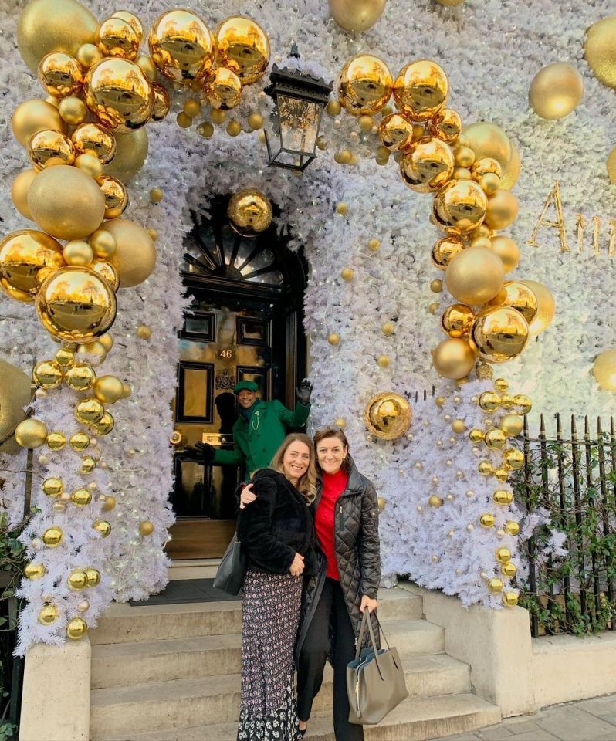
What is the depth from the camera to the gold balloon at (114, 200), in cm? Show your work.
Opposite edges: (104, 175), (113, 219)
Actual size parallel to the image plane ≈ 28.3 cm
Size in the image = √((113 - 104)² + (219 - 175)²) = 45 px
Focal length ≈ 580 px
Distance = focal length × actual size / size in the image = 580 × 28.3 / 45 = 364.8 cm
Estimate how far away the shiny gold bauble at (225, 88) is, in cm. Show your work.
Opposite edges: (222, 67), (222, 110)
Actual size parallel to the image plane ≈ 28.3 cm
Size in the image = 110 - 67 = 43 px
Distance = focal length × actual size / size in the image = 580 × 28.3 / 43 = 381.7 cm
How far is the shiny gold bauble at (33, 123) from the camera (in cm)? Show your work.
Opposite edges: (12, 131), (58, 110)
Actual size parallel to the image plane ≈ 29.9 cm
Size in the image = √((58 - 12)² + (131 - 110)²) = 51 px
Distance = focal length × actual size / size in the image = 580 × 29.9 / 51 = 340.0 cm
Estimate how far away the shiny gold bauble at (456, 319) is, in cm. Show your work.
Opposite edges: (458, 303), (458, 338)
Actual size parallel to the image plane ≈ 27.9 cm
Size in the image = 338 - 303 = 35 px
Distance = focal length × actual size / size in the image = 580 × 27.9 / 35 = 462.3 cm
